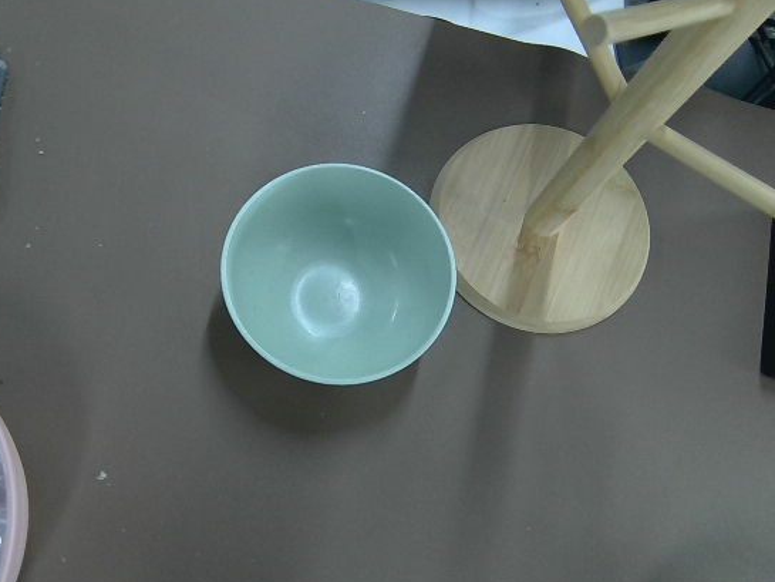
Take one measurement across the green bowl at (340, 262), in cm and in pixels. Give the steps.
Actual size ≈ 13.3 cm
Edge pixels: (221, 273), (454, 273)
Apparent size = 454 − 221 = 233 px
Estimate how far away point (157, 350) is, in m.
0.411
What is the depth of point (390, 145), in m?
0.464
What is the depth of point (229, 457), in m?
0.394
